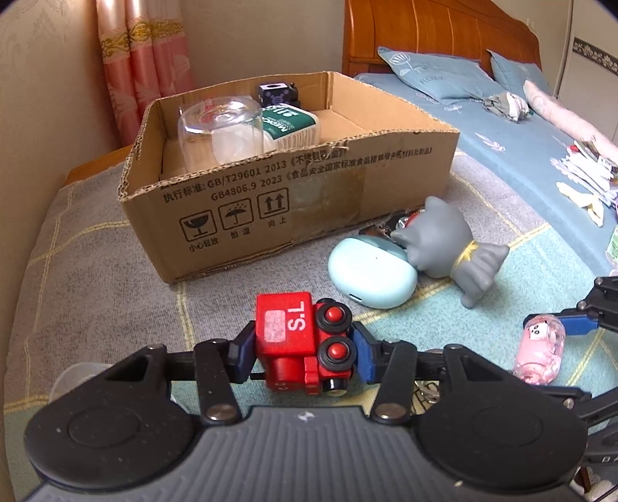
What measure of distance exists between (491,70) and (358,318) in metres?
1.888

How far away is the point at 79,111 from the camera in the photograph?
362mm

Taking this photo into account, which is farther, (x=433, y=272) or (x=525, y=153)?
(x=525, y=153)

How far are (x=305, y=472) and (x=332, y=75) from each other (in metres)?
0.425

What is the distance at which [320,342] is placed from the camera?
131 mm

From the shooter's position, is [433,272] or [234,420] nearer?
[234,420]

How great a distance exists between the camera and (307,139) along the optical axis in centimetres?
24.0

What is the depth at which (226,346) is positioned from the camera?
10.4cm

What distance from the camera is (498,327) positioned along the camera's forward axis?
0.164 m

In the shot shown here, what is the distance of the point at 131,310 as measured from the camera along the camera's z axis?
0.168 meters

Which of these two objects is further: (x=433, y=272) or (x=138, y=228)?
(x=433, y=272)

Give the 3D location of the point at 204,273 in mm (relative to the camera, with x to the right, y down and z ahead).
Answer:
(-69, 9, 191)

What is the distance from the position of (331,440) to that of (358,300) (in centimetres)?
12.4

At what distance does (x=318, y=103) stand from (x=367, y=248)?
0.293 meters

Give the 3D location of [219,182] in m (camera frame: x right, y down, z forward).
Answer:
(-0.047, -0.042, 0.147)

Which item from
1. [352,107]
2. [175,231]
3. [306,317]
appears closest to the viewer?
[306,317]

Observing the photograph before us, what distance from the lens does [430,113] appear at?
0.759 metres

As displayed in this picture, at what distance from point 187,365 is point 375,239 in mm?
141

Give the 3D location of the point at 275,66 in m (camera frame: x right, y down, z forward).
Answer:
(-0.141, -0.897, 1.112)

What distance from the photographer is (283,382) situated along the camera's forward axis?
4.86 inches

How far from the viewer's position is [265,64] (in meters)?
1.092

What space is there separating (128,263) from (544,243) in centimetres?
38.3

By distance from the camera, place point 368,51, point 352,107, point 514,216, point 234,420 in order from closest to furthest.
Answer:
point 234,420 < point 514,216 < point 352,107 < point 368,51
